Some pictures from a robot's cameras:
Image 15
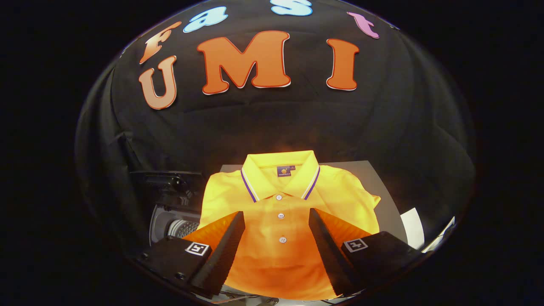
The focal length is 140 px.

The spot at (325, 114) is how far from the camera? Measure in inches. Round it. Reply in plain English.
25 inches or so.
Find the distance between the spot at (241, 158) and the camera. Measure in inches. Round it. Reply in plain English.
I'd estimate 31 inches.
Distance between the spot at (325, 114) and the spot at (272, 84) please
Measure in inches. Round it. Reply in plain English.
Estimated: 12 inches.
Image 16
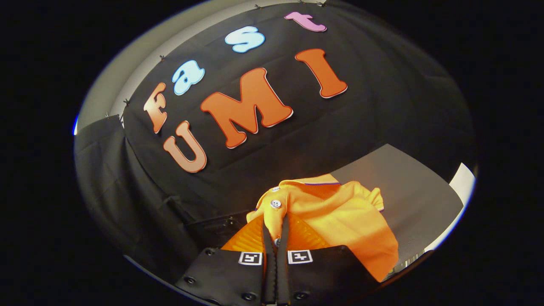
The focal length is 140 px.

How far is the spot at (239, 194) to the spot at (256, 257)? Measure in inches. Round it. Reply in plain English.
It's about 32 inches.
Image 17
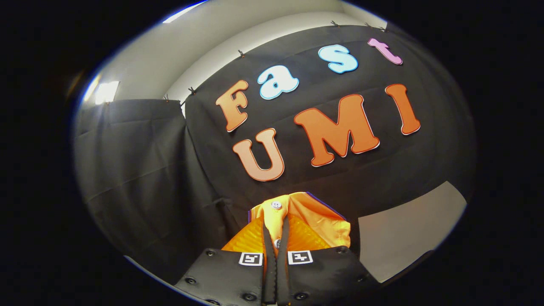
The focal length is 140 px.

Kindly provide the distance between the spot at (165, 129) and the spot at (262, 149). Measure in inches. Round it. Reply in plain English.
Roughly 31 inches.
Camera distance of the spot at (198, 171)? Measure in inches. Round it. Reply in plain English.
The spot at (198, 171) sits about 35 inches away.
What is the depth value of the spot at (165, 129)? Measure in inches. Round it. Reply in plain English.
31 inches.
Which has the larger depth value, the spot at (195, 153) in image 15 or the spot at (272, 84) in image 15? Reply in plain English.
I'd go with the spot at (195, 153) in image 15.
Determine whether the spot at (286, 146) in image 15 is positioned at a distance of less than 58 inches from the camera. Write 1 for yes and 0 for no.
1
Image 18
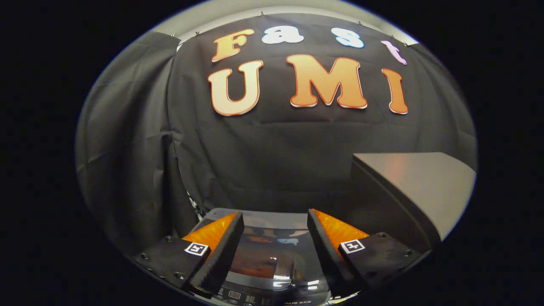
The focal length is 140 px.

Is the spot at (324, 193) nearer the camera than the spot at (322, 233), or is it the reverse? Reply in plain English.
The spot at (322, 233) is nearer the lens.
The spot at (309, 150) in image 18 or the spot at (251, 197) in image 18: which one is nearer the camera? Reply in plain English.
The spot at (309, 150) in image 18, by the look of it.
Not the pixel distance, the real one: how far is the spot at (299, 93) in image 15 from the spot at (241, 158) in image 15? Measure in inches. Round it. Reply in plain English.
20 inches
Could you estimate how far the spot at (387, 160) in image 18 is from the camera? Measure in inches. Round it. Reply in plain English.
Around 8 inches.
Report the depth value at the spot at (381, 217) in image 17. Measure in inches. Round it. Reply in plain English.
It's 12 inches away.
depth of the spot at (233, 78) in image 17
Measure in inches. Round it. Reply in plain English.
It's about 34 inches away.
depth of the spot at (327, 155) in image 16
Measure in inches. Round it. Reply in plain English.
About 27 inches.
